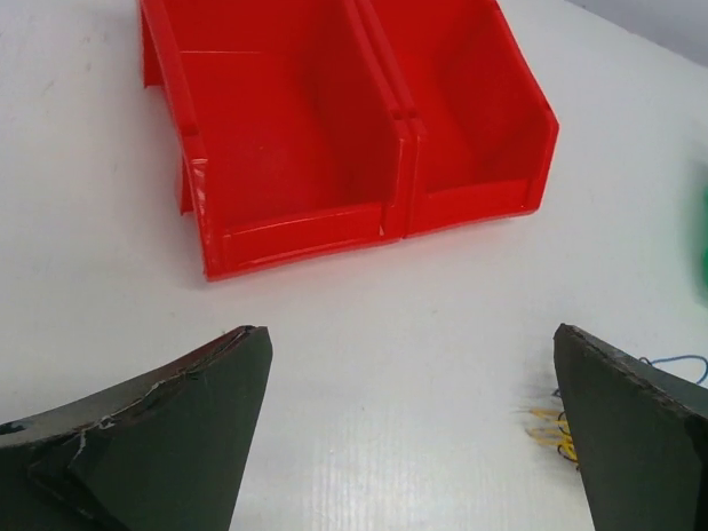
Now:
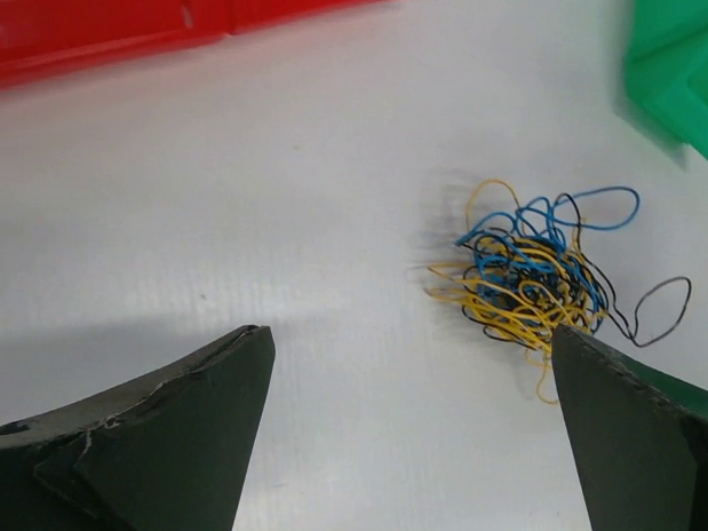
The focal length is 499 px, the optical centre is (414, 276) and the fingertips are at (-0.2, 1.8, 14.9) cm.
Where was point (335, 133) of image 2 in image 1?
[463, 304]
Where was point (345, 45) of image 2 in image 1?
[475, 246]
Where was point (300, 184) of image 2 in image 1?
[434, 338]
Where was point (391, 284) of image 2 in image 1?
[497, 423]
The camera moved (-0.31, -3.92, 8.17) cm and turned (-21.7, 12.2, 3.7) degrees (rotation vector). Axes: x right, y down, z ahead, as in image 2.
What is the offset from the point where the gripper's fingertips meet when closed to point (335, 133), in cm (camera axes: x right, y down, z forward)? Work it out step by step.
Match in image 1: (463, 304)
Lens distortion: small
Corrected for the turn = (463, 304) rotated by (21.7, -12.2, -3.7) degrees = (350, 109)
Shift in y = 109 - 133 = -24 px
Pixels from centre = 109 - 276 = -167 px
Depth = (focal length · move down - pixels from centre · move ahead) / shift = (499 · (-3.92) - (-167) · 8.17) / (-24) = (-1956.08 - (-1364.39)) / (-24) = -591.69 / (-24) = 24.7 cm
Right of the camera = (x - centre x) · depth / focal length = (335 - 414) · 24.7 / 499 = -3.9 cm
Down from the camera = (y - centre y) · depth / focal length = (133 - 276) · 24.7 / 499 = -7.1 cm
From the fingertips = (right, down, depth) - fingertips = (-3.9, -7.1, 24.7) - (-0.2, 1.8, 14.9) = (-3.7, -8.9, 9.8) cm
Is that point where the fingertips would close? no
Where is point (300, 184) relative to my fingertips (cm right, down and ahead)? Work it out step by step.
Match in image 1: (434, 338)
Lens distortion: small
Corrected for the turn = (434, 338) rotated by (21.7, -12.2, -3.7) degrees = (323, 147)
Shift in y = 147 - 184 = -37 px
Pixels from centre = 147 - 276 = -129 px
Depth = (focal length · move down - pixels from centre · move ahead) / shift = (499 · (-3.92) - (-129) · 8.17) / (-37) = (-1956.08 - (-1053.93)) / (-37) = -902.15 / (-37) = 24.4 cm
Right of the camera = (x - centre x) · depth / focal length = (300 - 414) · 24.4 / 499 = -5.6 cm
Down from the camera = (y - centre y) · depth / focal length = (184 - 276) · 24.4 / 499 = -4.5 cm
From the fingertips = (right, down, depth) - fingertips = (-5.6, -4.5, 24.4) - (-0.2, 1.8, 14.9) = (-5.4, -6.3, 9.5) cm
Is that point where the fingertips would close? no
